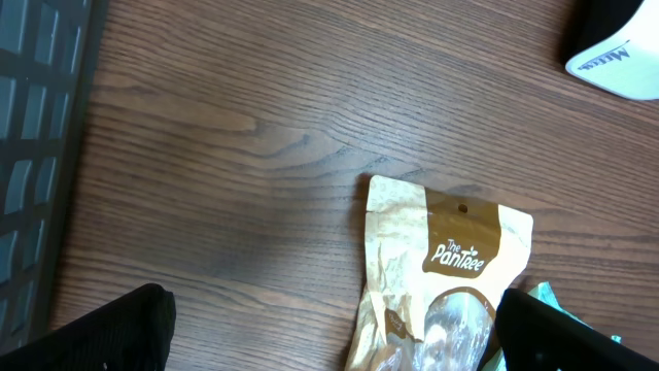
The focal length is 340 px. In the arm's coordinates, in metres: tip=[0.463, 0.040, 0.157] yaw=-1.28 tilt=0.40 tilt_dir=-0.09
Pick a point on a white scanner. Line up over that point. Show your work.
White scanner: at (618, 52)
Where the gripper would land: (297, 212)
Error right in the image ≈ 0.219 m
Error up in the image ≈ 0.116 m
Image right, in the arm's axes = (cos(yaw), sin(yaw)) = (cos(-1.28), sin(-1.28)) = (0.287, -0.958)
Image up, in the arm's axes = (-sin(yaw), cos(yaw)) = (0.958, 0.287)
Move = error right × image right + error up × image up = 0.219 × (0.287, -0.958) + 0.116 × (0.958, 0.287) = (0.174, -0.177) m
New position = tip + move = (0.463, 0.040) + (0.174, -0.177) = (0.637, -0.137) m
Distance to move = √(0.174² + (-0.177)²) = 0.248 m
Lined up before moving (within 0.02 m)? 0.248 ≥ 0.02, so no
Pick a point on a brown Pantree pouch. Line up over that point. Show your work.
Brown Pantree pouch: at (438, 278)
Where the gripper would land: (297, 212)
Error right in the image ≈ 0.098 m
Error up in the image ≈ -0.045 m
Image right, in the arm's axes = (cos(yaw), sin(yaw)) = (cos(-1.28), sin(-1.28)) = (0.287, -0.958)
Image up, in the arm's axes = (-sin(yaw), cos(yaw)) = (0.958, 0.287)
Move = error right × image right + error up × image up = 0.098 × (0.287, -0.958) + (-0.045) × (0.958, 0.287) = (-0.015, -0.107) m
New position = tip + move = (0.463, 0.040) + (-0.015, -0.107) = (0.448, -0.067) m
Distance to move = √((-0.015)² + (-0.107)²) = 0.108 m
Lined up before moving (within 0.02 m)? 0.108 ≥ 0.02, so no
